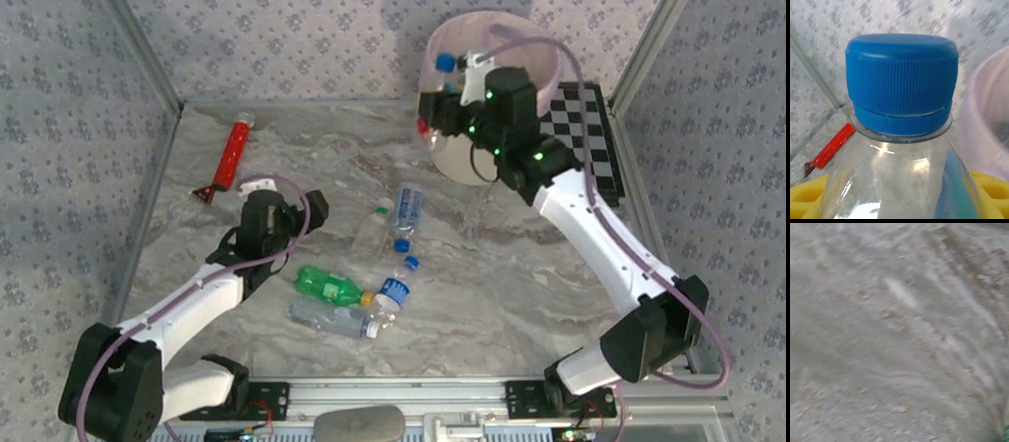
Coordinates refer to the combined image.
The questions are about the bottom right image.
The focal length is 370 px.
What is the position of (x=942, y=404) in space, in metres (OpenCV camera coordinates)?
(0.030, 0.051, 0.268)

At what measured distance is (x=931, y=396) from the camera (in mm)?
267

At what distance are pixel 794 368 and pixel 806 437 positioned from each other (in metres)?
0.041

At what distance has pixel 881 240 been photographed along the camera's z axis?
11.80 inches

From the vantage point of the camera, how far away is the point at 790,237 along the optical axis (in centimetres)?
25.8

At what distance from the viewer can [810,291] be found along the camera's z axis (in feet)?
0.821

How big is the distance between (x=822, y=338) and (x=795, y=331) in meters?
0.018

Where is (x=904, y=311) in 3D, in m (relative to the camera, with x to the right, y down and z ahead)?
(0.004, -0.016, 0.284)

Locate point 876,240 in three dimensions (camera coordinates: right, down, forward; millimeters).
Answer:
(-19, -75, 297)

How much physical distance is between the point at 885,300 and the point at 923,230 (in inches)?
3.47

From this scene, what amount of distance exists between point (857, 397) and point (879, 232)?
0.139 m

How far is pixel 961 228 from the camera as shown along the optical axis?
355 millimetres

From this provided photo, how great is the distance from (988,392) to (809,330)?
14.6cm

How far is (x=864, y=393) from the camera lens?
24.2 cm

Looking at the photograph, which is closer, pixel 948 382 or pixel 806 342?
pixel 806 342

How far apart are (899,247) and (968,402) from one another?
135 mm

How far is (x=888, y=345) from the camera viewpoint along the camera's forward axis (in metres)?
0.265

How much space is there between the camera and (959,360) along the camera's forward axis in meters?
0.291

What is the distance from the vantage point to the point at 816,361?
0.768 feet

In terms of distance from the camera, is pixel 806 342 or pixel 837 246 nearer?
pixel 806 342

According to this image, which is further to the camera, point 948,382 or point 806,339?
point 948,382
